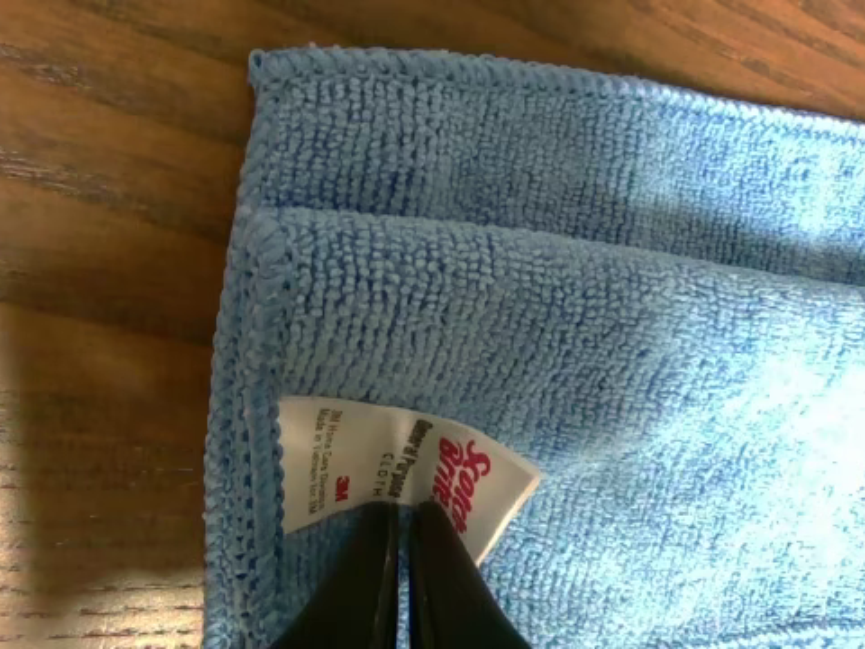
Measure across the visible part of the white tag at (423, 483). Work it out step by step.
Physical size ~ 3.8 cm
Opposite edges: (281, 460), (525, 500)
Apparent size = sqrt((525 - 281)**2 + (500 - 460)**2) = 247 px
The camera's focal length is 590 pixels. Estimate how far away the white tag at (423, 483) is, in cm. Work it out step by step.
Depth = focal length * physical size / apparent size = 590 * 3.8 / 247 = 9.1 cm
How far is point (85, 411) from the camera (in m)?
0.082
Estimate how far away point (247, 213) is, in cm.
7.9
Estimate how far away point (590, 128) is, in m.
0.095
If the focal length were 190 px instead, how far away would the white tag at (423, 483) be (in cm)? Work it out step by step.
Depth = focal length * physical size / apparent size = 190 * 3.8 / 247 = 2.9 cm
